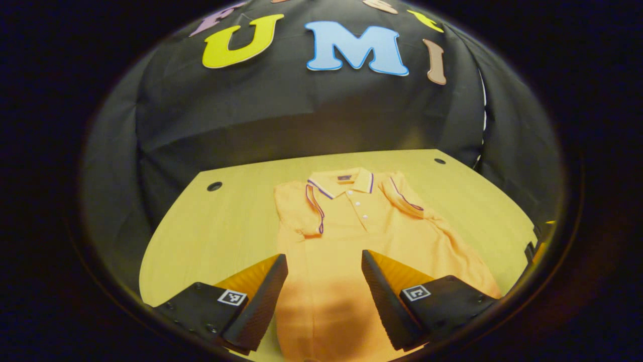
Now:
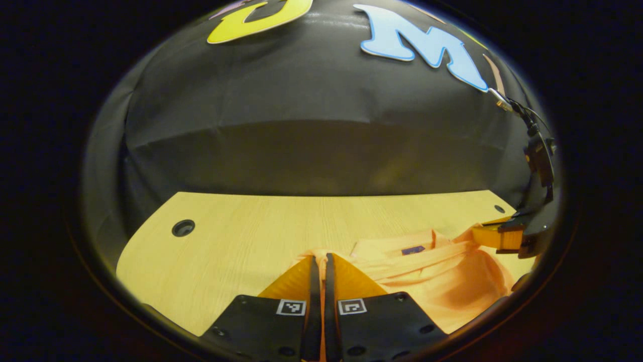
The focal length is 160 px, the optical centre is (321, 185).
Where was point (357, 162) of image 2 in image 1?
[310, 135]
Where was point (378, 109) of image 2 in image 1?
[317, 104]
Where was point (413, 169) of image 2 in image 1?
[347, 135]
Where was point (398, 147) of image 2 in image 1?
[333, 123]
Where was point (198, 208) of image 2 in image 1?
[222, 173]
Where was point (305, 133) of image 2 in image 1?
[280, 123]
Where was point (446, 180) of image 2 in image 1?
[379, 141]
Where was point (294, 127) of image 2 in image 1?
[273, 120]
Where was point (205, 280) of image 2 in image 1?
[236, 197]
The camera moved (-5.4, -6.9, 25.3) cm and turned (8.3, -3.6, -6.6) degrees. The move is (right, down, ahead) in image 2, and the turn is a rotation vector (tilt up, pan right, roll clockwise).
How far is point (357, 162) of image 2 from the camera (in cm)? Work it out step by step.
Match in image 1: (310, 135)
Lens distortion: too large to triangulate
Estimated depth ≈ 30.3 cm
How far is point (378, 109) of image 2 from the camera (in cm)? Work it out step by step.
Match in image 1: (317, 104)
Lens distortion: too large to triangulate
Estimated depth ≈ 25.2 cm
